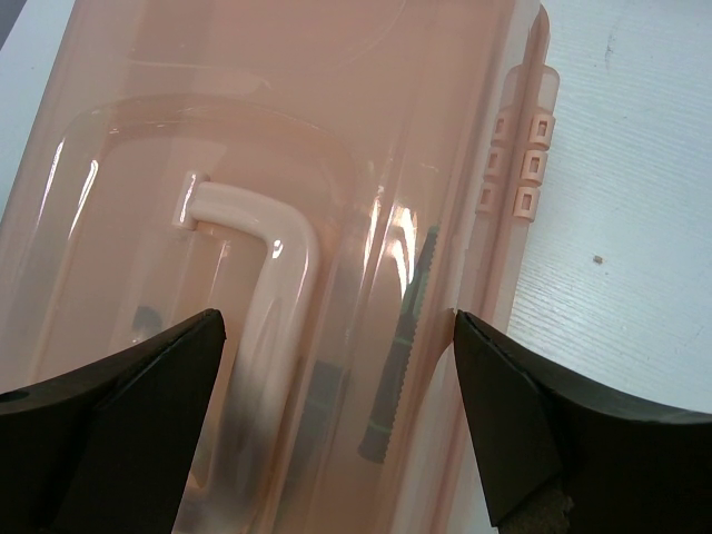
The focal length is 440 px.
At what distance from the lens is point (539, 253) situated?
1.039 ft

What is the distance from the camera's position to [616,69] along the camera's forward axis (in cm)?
32.0

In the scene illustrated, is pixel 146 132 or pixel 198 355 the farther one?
pixel 146 132

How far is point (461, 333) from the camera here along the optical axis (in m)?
0.140

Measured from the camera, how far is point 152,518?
9.9 centimetres

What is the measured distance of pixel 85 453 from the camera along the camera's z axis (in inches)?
2.90

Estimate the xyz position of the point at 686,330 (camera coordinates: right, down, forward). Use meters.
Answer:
(0.217, 0.038, 0.283)

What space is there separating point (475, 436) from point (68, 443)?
98mm

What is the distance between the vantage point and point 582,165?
317mm

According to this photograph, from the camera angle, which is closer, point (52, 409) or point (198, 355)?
point (52, 409)

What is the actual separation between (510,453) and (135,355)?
8.8 cm

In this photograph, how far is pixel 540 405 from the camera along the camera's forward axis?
0.266ft

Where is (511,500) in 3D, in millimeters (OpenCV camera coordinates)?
(34, 50, 96)

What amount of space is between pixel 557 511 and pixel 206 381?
0.099 metres

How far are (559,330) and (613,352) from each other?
0.037 meters

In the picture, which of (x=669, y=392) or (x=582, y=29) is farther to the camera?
(x=582, y=29)

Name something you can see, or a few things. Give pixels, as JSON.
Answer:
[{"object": "white lid handle", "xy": [278, 267]}]

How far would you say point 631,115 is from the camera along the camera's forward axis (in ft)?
1.025
